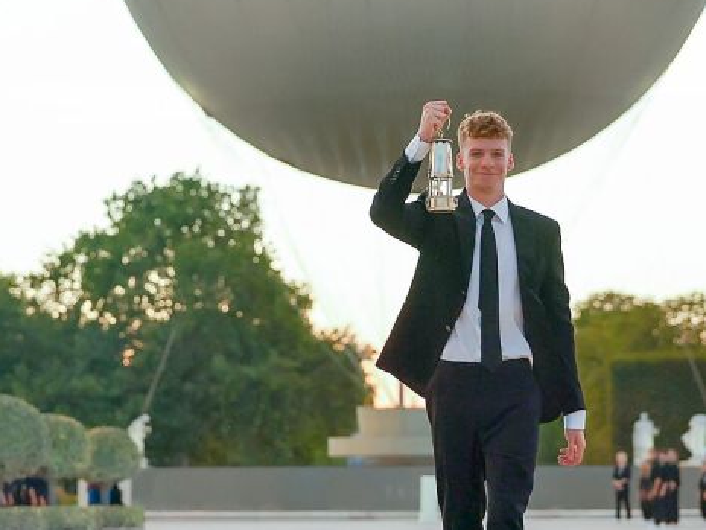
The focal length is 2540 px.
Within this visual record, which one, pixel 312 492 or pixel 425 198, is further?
pixel 312 492

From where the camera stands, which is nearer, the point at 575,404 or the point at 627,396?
the point at 575,404

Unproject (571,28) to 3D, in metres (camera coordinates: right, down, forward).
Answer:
(2.39, -2.59, 27.66)

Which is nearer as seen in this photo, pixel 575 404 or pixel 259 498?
pixel 575 404

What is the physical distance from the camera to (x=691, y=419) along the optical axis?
72.9 m

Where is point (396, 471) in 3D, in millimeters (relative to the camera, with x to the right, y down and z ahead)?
(1152, 5475, 67411)

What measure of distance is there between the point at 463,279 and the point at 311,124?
66.7 ft

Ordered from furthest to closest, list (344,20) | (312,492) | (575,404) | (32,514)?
1. (312,492)
2. (32,514)
3. (344,20)
4. (575,404)

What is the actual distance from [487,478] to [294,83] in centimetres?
2007

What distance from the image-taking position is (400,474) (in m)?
67.0

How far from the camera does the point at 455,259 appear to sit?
816cm

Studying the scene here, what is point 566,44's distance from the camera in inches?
1093

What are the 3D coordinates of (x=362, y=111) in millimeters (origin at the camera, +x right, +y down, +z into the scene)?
(110, -1696, 28150)

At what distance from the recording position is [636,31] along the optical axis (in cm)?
2813

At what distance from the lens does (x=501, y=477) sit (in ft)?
26.2

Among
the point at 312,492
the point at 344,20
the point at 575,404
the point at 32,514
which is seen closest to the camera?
the point at 575,404

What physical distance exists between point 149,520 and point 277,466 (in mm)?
15796

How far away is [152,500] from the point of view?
74.9 m

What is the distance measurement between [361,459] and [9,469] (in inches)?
996

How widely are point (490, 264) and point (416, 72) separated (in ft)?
64.7

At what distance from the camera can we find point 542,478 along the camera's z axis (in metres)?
73.1

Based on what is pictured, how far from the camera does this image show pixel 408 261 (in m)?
37.4

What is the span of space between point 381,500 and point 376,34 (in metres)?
41.3
